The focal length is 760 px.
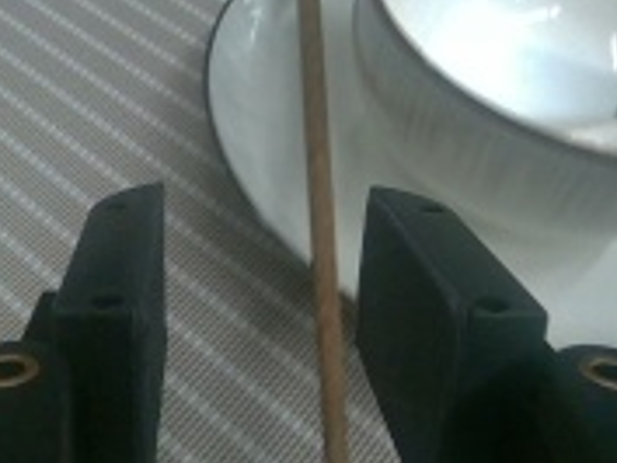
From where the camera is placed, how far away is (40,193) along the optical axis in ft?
0.732

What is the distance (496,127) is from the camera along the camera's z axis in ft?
0.548

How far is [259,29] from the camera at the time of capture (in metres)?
0.246

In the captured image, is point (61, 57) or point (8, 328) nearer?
point (8, 328)

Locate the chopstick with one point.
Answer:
(311, 158)

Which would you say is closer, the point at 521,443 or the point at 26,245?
the point at 521,443

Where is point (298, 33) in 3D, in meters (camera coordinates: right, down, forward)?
(-0.004, -0.068, 0.258)

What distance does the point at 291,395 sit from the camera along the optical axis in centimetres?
20.1

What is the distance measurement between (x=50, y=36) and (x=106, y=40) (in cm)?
2.0

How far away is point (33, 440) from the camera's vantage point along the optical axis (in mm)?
59

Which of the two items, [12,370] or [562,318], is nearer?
[12,370]

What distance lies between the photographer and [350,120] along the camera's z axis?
24.7 cm

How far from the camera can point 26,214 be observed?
0.716ft

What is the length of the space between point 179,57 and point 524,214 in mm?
135

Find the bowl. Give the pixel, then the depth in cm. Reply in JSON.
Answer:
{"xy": [573, 1], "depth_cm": 23.2}

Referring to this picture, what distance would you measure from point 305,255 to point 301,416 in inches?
1.69

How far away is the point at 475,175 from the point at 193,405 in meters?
0.090

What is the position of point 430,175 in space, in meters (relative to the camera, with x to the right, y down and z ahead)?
(0.030, -0.014, 0.196)

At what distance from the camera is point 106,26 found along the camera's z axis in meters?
0.266
